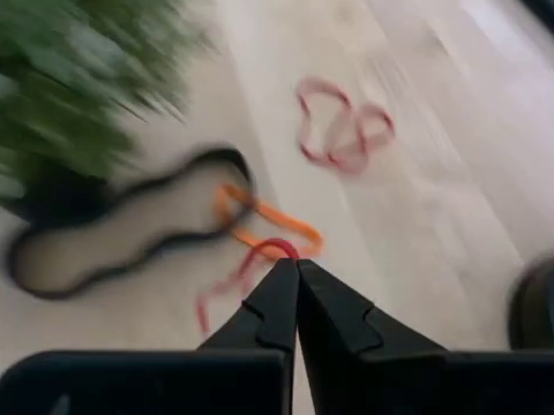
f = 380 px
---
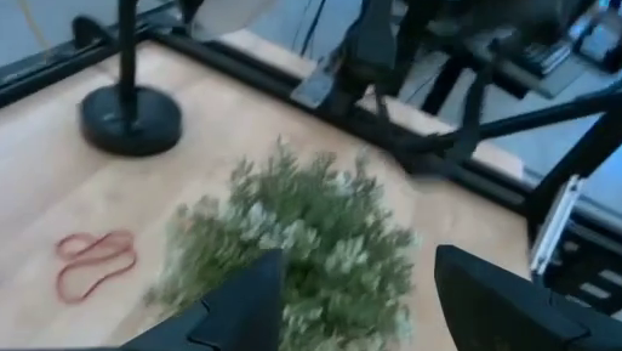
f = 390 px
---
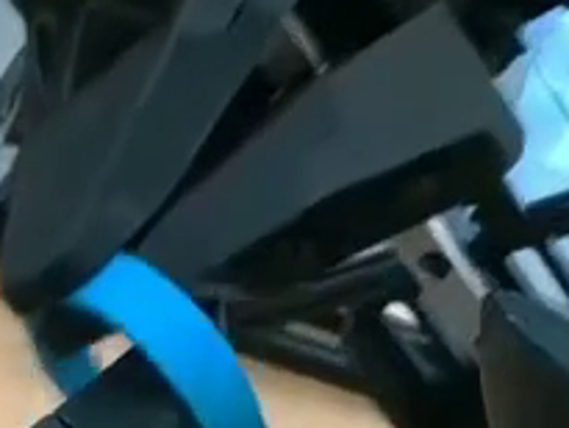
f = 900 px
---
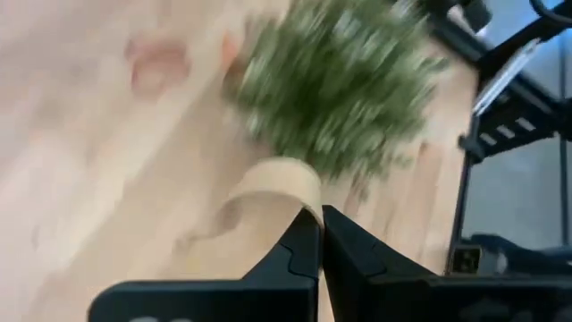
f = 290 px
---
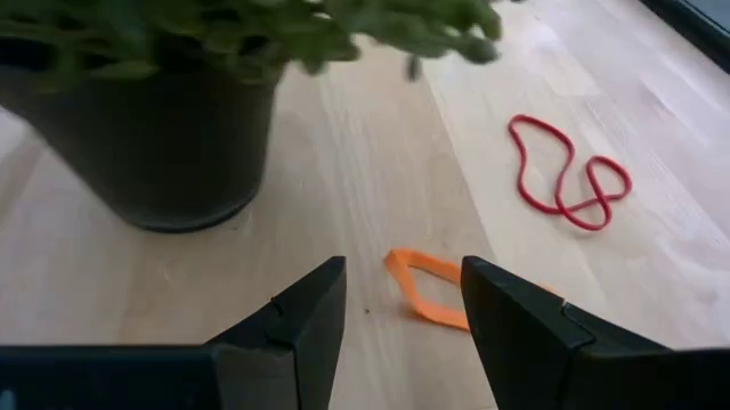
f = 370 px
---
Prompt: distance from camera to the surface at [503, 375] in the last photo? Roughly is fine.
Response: 8 cm

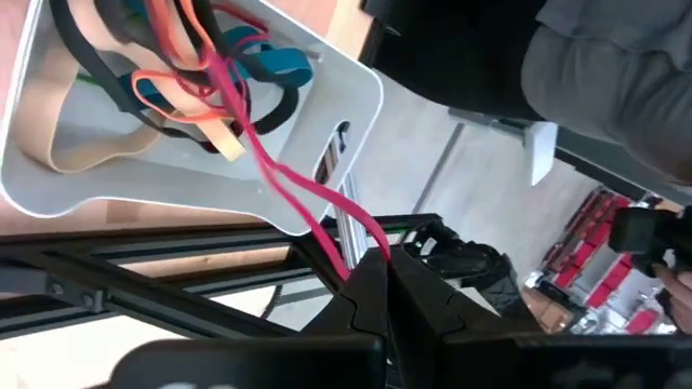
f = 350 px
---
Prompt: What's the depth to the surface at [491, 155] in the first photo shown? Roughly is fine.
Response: 28 cm

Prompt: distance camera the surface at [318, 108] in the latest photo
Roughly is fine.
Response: 29 cm

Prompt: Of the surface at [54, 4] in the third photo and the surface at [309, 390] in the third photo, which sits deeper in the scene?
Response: The surface at [309, 390] in the third photo

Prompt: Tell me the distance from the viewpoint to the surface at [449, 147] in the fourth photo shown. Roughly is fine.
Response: 50 cm

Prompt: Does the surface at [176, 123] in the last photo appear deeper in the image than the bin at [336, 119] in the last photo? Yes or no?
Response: No

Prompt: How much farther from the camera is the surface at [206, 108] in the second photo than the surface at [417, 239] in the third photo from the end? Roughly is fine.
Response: 20 cm

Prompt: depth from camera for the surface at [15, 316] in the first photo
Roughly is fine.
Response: 18 cm

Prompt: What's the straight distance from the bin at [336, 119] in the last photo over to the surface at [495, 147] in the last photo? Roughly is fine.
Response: 234 cm

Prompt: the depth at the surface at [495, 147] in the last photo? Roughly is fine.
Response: 237 cm

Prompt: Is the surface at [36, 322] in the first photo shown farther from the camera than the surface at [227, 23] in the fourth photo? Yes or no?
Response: No

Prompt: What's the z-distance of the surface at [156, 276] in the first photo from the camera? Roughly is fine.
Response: 20 cm

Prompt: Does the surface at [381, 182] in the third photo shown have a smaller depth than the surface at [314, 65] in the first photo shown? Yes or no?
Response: Yes

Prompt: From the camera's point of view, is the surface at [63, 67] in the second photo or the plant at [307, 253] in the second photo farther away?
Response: The surface at [63, 67] in the second photo

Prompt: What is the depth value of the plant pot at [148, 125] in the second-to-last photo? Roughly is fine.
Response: 9 cm

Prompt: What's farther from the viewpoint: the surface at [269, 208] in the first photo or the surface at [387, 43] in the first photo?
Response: The surface at [387, 43] in the first photo

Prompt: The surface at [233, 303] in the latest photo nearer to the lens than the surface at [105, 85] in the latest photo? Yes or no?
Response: No

